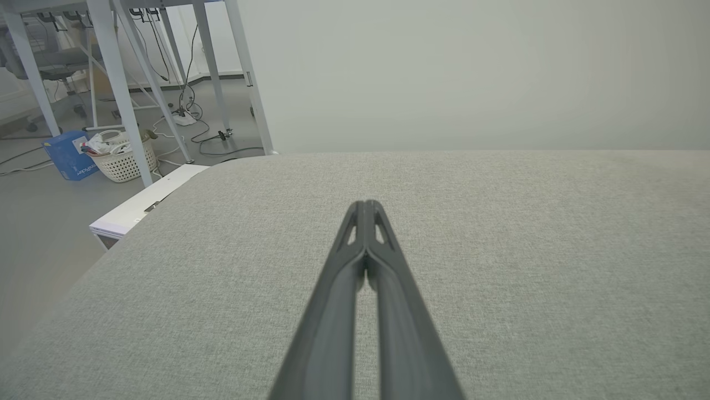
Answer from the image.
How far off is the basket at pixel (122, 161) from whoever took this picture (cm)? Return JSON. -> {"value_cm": 117.2}
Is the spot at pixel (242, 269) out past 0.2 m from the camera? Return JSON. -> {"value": true}
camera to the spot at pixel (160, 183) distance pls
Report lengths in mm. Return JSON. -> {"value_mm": 832}
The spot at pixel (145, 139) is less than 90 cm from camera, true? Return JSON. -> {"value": false}
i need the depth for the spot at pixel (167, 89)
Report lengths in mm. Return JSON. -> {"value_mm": 2380}
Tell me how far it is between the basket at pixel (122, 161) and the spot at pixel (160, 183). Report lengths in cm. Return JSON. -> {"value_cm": 55.7}
